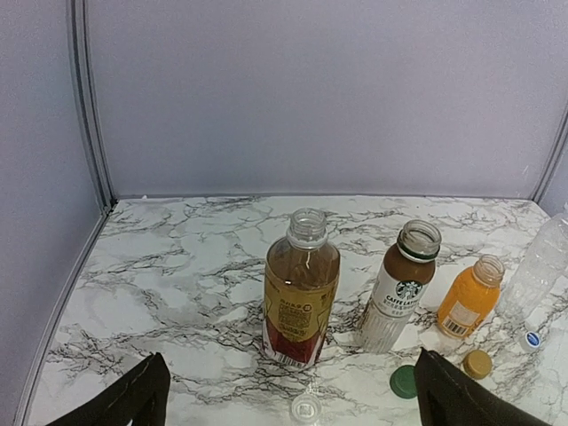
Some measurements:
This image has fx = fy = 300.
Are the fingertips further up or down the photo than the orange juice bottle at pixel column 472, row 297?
The fingertips are further down in the photo.
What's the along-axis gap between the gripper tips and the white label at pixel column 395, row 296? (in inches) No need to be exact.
Still 6 in.
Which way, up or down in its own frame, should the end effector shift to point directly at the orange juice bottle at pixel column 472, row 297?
To aim directly at the orange juice bottle at pixel column 472, row 297, the end effector must shift, in its own frame, down.
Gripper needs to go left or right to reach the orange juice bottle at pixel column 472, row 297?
It's right for the orange juice bottle at pixel column 472, row 297.
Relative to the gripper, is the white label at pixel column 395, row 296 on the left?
no
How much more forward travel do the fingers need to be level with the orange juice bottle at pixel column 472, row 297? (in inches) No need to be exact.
The orange juice bottle at pixel column 472, row 297 is 7 in ahead.
